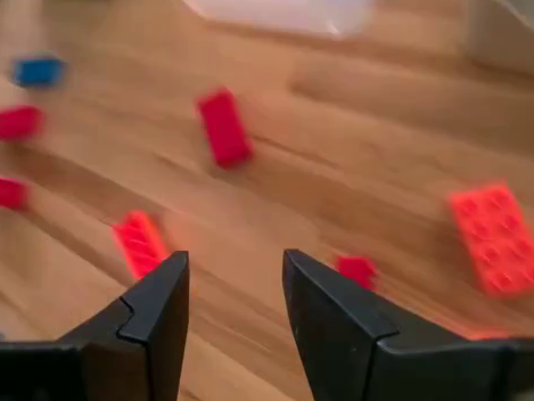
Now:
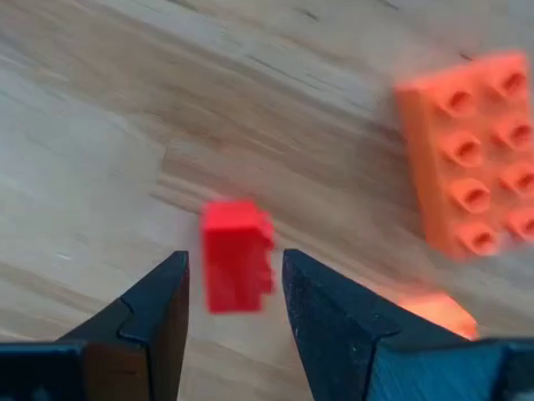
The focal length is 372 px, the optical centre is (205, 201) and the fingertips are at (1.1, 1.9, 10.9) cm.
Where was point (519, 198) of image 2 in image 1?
[523, 258]
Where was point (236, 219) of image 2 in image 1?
[353, 267]
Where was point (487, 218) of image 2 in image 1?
[505, 268]
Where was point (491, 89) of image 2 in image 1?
[490, 201]
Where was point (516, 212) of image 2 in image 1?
[523, 266]
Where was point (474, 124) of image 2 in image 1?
[483, 218]
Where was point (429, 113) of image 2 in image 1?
[460, 213]
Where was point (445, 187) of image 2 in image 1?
[475, 250]
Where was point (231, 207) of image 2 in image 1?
[351, 261]
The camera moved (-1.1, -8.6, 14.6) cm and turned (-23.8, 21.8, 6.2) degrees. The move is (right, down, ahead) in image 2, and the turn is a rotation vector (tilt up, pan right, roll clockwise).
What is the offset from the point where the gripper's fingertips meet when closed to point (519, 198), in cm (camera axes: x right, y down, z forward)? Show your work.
Same point in image 1: (523, 258)
Lens distortion: small
With the camera's turn undone = (523, 258) rotated by (23.8, -21.8, -6.2) degrees = (333, 81)
Shift in x = 333 − 519 = -186 px
Pixels from centre = 333 − 205 = 128 px
Depth = (focal length × move right − pixels from centre × move ahead) ÷ shift = (372 × (-1.1) − 128 × 14.6) ÷ (-186) = (-409.2 − 1868.8) ÷ (-186) = -2278 ÷ (-186) = 12.2 cm
Right of the camera = (x − centre x) × depth ÷ focal length = (519 − 205) × 12.2 ÷ 372 = 10.3 cm
Down from the camera = (y − centre y) × depth ÷ focal length = (198 − 201) × 12.2 ÷ 372 = -0.1 cm
From the fingertips = (right, down, depth) − fingertips = (10.3, -0.1, 12.2) − (1.1, 1.9, 10.9) = (9.2, -2.0, 1.3) cm
Between the fingers? no
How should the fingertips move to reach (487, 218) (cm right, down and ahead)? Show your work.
Same point in image 1: (505, 268)
Lens distortion: small
With the camera's turn undone = (505, 268) rotated by (23.8, -21.8, -6.2) degrees = (320, 91)
Shift in x = 320 − 487 = -167 px
Pixels from centre = 320 − 205 = 115 px
Depth = (focal length × move right − pixels from centre × move ahead) ÷ shift = (372 × (-1.1) − 115 × 14.6) ÷ (-167) = (-409.2 − 1679) ÷ (-167) = -2088.2 ÷ (-167) = 12.5 cm
Right of the camera = (x − centre x) × depth ÷ focal length = (487 − 205) × 12.5 ÷ 372 = 9.5 cm
Down from the camera = (y − centre y) × depth ÷ focal length = (218 − 201) × 12.5 ÷ 372 = 0.6 cm
From the fingertips = (right, down, depth) − fingertips = (9.5, 0.6, 12.5) − (1.1, 1.9, 10.9) = (8.4, -1.3, 1.6) cm
Between the fingers? no
